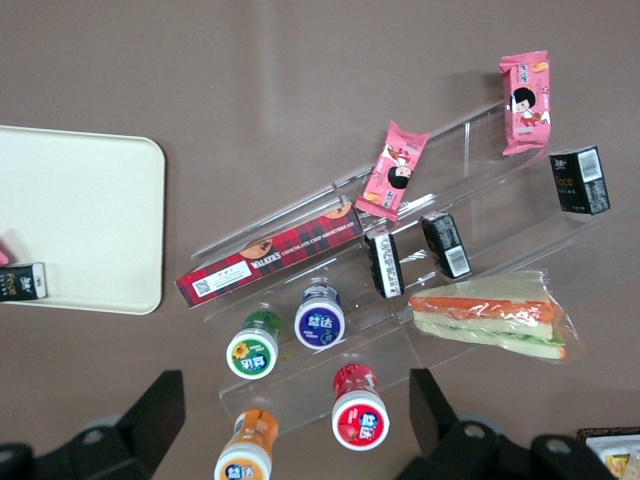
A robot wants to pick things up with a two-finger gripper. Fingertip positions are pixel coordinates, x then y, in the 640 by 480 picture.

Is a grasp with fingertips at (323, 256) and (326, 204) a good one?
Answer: Yes

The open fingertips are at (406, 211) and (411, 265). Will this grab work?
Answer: No

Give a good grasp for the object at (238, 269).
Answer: [[294, 215], [298, 266]]

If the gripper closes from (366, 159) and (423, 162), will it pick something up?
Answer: Yes

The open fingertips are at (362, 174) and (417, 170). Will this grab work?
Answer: Yes

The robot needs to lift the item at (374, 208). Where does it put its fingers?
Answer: [[366, 163], [412, 181]]

